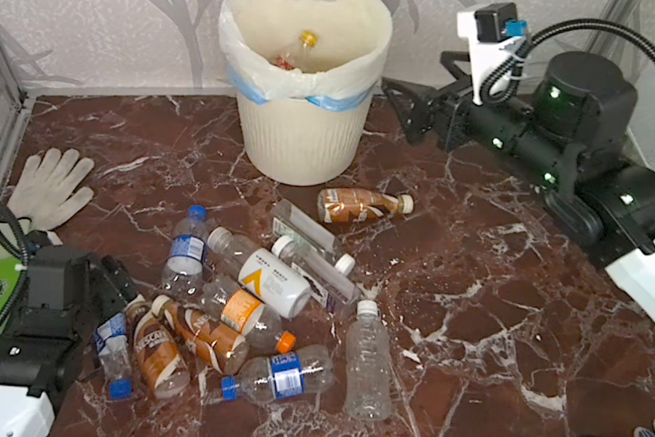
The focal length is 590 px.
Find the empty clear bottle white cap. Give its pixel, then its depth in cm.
(368, 336), 89.2 cm
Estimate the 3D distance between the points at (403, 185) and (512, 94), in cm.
55.2
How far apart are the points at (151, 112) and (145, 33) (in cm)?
16.3
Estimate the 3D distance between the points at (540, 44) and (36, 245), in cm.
61.1
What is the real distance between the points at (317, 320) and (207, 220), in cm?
25.7
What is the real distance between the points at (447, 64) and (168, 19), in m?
0.638
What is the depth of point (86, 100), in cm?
123.8
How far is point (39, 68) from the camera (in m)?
1.237
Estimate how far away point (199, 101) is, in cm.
123.4
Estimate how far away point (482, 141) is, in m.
0.578
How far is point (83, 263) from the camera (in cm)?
64.2
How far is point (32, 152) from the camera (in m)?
1.134
